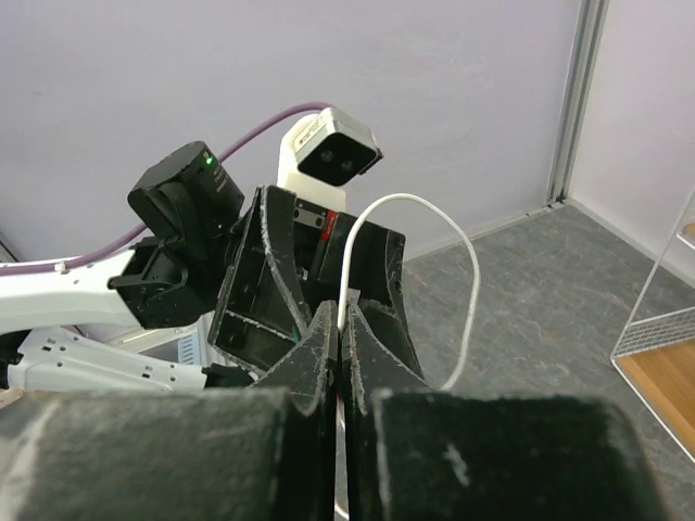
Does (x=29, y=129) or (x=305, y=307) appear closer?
(x=305, y=307)

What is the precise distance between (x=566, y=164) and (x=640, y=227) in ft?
0.65

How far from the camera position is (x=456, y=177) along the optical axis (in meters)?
0.84

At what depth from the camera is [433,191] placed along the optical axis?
846 mm

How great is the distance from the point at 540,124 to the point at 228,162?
1.978ft

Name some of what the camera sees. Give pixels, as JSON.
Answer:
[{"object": "white cable", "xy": [476, 279]}]

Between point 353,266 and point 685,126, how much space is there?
25.80 inches

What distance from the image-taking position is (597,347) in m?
0.63

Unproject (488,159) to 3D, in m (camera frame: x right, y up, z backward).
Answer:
(0.284, 0.203, -0.842)

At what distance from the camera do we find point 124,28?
52.8 cm

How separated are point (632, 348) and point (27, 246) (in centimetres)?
92.2

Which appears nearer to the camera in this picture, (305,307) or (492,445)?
(492,445)

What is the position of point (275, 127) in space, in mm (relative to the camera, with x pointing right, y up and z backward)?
(-111, 210, -666)

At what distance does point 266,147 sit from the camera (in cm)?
68.2

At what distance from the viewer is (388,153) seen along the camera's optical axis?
762mm

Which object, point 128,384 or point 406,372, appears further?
point 128,384

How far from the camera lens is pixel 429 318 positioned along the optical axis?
2.367 ft

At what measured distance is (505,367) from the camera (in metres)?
0.63
